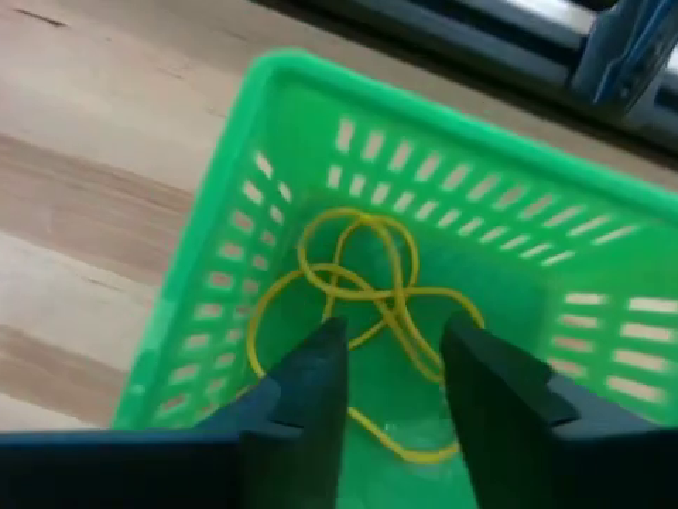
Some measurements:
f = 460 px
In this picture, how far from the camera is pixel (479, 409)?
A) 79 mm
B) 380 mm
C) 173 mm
A
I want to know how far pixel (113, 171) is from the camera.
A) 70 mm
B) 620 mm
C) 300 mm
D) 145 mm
D
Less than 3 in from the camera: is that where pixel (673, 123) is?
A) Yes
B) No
B
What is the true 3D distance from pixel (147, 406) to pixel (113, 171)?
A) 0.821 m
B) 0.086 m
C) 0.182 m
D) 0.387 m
B
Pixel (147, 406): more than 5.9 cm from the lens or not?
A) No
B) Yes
B
